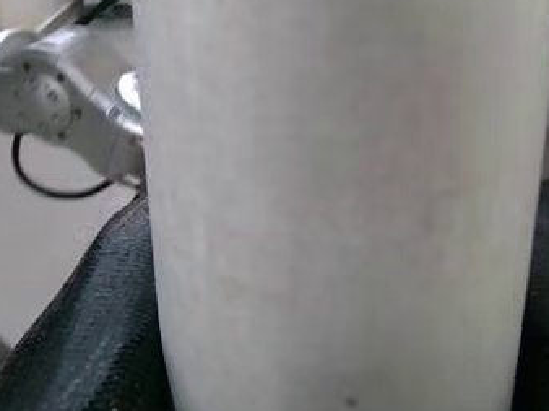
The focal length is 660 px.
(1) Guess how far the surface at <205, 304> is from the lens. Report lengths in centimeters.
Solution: That's 5.7 centimeters.
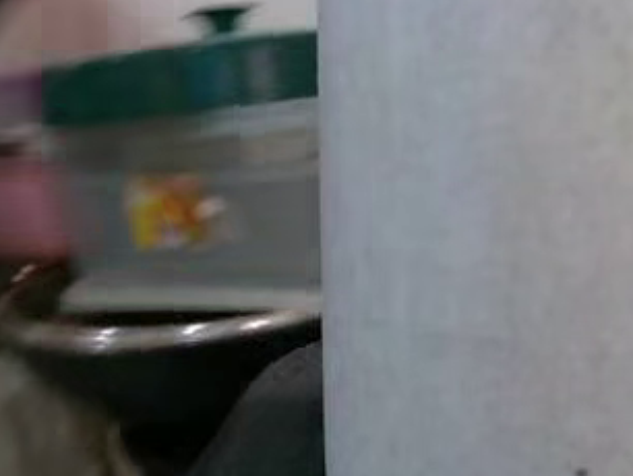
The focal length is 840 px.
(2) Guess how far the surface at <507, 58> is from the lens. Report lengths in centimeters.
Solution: That's 5.4 centimeters.
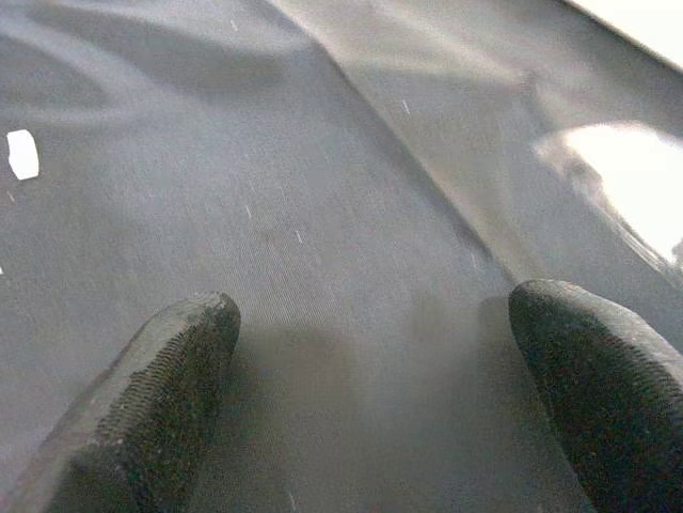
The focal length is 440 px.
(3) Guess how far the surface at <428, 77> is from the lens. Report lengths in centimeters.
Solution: That's 17.0 centimeters.
